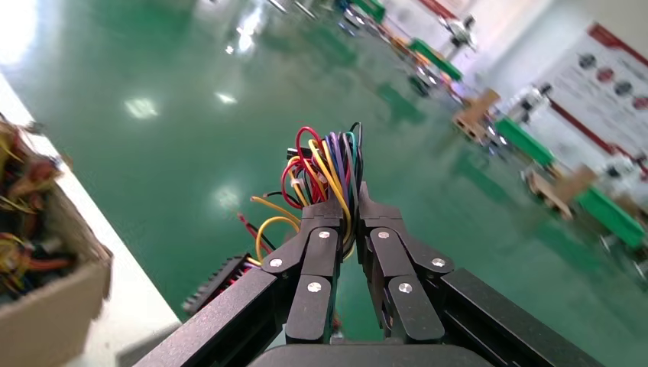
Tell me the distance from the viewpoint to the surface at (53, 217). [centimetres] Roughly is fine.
42 cm
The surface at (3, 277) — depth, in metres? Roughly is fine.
0.35 m
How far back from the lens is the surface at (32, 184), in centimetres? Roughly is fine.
39 cm
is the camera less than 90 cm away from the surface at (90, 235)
yep
